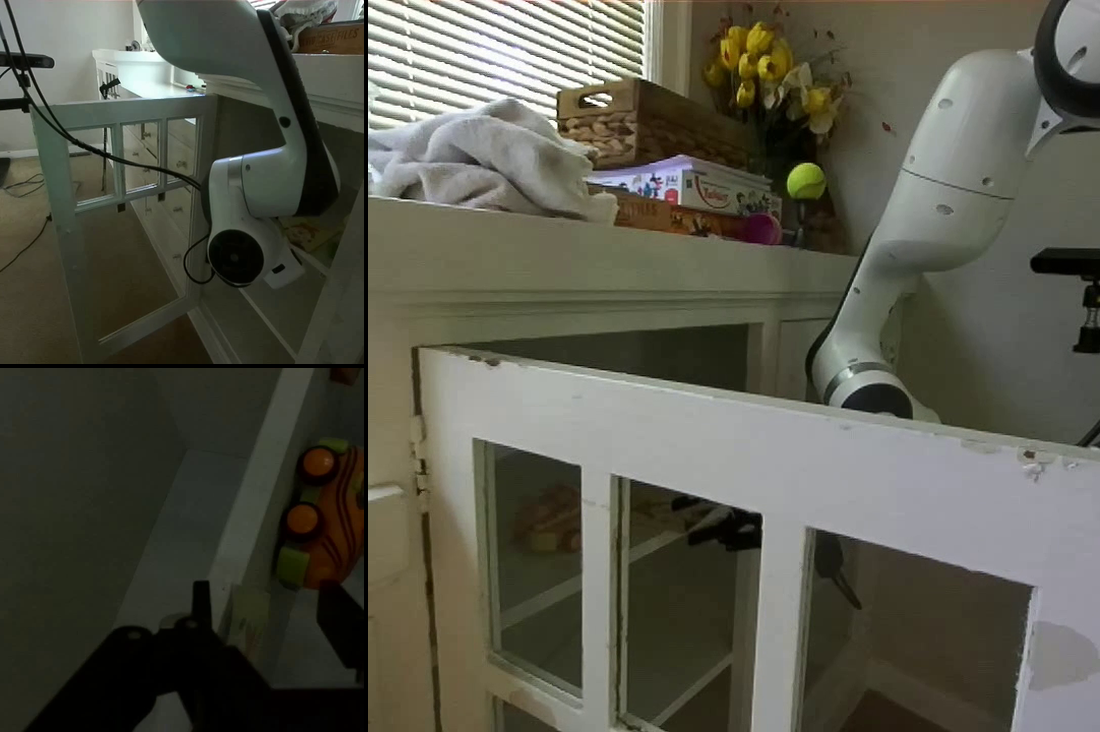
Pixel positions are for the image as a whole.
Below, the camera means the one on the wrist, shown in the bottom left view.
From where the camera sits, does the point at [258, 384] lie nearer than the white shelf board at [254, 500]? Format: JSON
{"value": false}

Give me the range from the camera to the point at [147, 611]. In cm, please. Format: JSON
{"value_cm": 62.9}

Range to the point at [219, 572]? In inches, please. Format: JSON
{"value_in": 8.0}

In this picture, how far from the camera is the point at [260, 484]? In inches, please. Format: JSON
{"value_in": 8.5}

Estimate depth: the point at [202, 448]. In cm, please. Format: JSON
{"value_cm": 70.4}

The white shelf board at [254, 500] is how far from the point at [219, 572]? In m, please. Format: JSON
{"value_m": 0.047}

